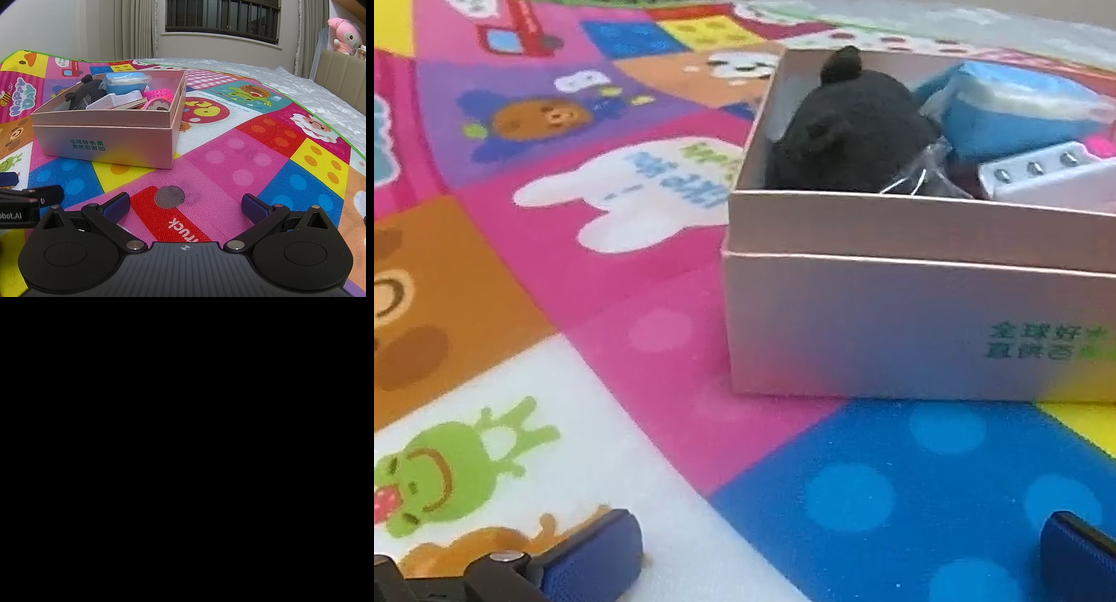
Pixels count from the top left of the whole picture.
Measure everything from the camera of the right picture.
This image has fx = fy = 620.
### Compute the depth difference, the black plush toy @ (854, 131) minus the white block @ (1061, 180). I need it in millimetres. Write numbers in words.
forty-three millimetres

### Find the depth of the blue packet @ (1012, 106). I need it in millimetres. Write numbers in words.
two hundred twenty-two millimetres

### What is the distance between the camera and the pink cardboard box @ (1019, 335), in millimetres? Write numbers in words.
one hundred sixty-five millimetres

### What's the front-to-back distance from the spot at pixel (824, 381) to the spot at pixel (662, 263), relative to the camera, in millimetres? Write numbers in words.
seventy-six millimetres

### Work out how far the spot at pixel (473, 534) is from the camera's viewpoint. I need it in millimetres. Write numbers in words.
one hundred forty-nine millimetres

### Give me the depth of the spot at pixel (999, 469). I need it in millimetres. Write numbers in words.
one hundred fifty-eight millimetres

